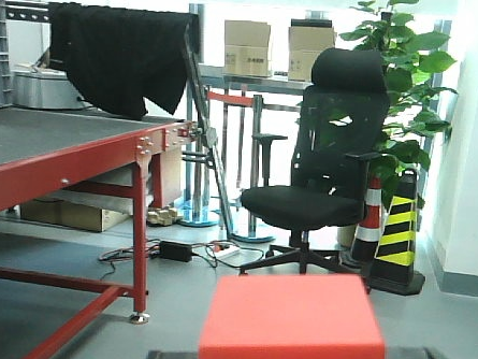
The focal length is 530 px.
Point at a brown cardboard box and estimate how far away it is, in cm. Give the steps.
Location: (246, 38)
Edges: (225, 47), (269, 48)
Size in the image = sqrt((269 - 225)^2 + (48 - 47)^2) = 44 px
Physical size ≈ 25.6 cm
Depth = focal length * physical size / size in the image = 530 * 25.6 / 44 = 308.4 cm
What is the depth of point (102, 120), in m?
2.169
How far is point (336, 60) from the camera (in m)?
2.640
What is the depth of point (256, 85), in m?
3.287
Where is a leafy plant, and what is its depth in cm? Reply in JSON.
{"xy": [413, 58], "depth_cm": 289.5}
